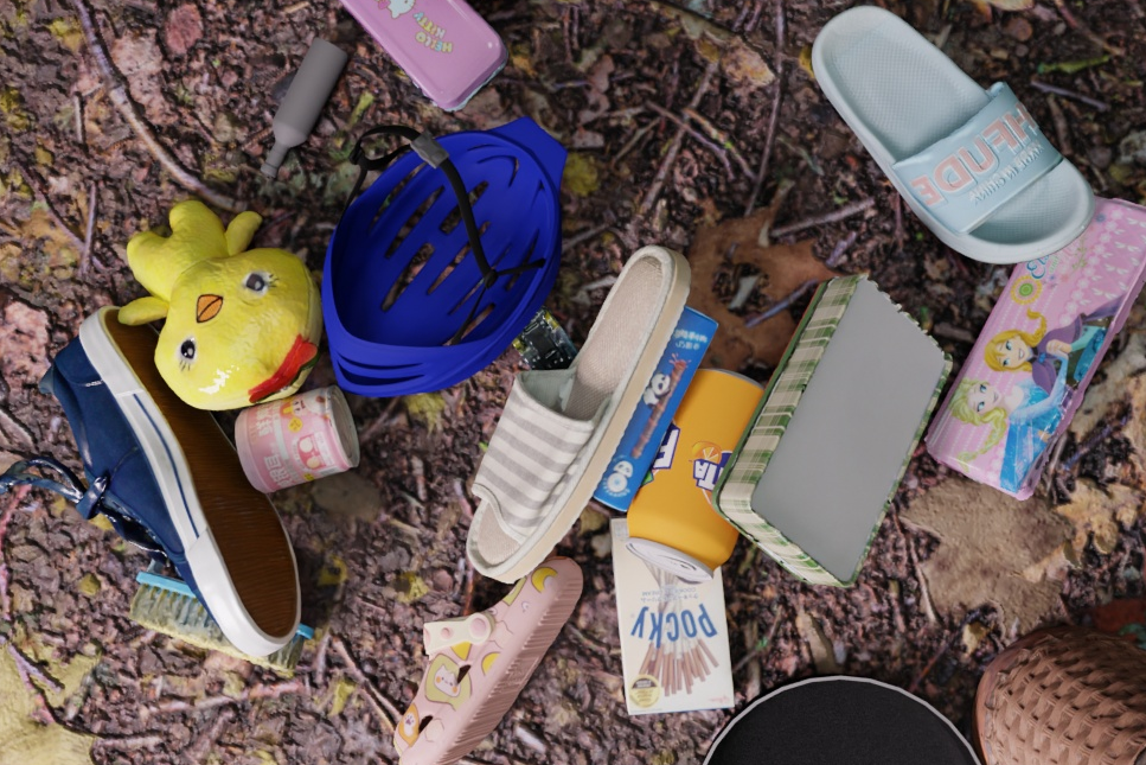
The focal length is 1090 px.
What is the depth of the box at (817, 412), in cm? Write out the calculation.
Edge pixels: (900, 305), (769, 557)
True size across the view ~ 20.1 cm
Size in the image = sqrt((900 - 769)**2 + (557 - 305)**2) = 284 px
Distance from the camera = focal length * true size / size in the image = 1090 * 20.1 / 284 = 77.1 cm
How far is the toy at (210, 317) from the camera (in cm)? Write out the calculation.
Edge pixels: (202, 202), (202, 410)
True size across the view ~ 15.6 cm
Size in the image = 410 - 202 = 208 px
Distance from the camera = focal length * true size / size in the image = 1090 * 15.6 / 208 = 81.8 cm
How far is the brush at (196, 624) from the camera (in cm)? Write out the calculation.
Edge pixels: (135, 591), (300, 656)
True size across the view ~ 13.6 cm
Size in the image = sqrt((300 - 135)**2 + (656 - 591)**2) = 177 px
Distance from the camera = focal length * true size / size in the image = 1090 * 13.6 / 177 = 83.8 cm
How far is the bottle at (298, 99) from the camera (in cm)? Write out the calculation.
Edge pixels: (333, 43), (265, 176)
True size across the view ~ 11.7 cm
Size in the image = sqrt((333 - 265)**2 + (176 - 43)**2) = 149 px
Distance from the camera = focal length * true size / size in the image = 1090 * 11.7 / 149 = 85.6 cm
